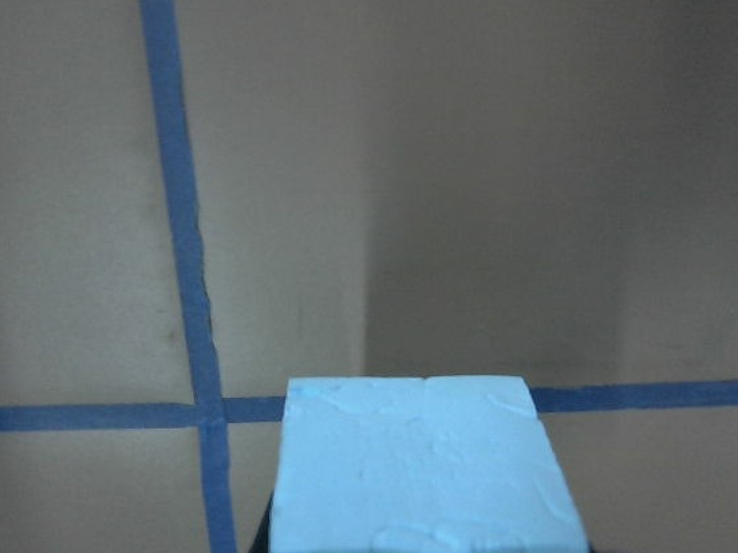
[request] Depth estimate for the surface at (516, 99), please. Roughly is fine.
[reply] 18 centimetres
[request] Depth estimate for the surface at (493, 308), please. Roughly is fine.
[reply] 20 centimetres
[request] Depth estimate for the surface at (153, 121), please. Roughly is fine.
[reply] 18 centimetres
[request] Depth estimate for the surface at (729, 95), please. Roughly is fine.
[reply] 18 centimetres
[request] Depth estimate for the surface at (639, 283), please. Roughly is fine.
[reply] 19 centimetres
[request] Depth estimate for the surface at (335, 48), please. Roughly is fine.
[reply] 18 centimetres
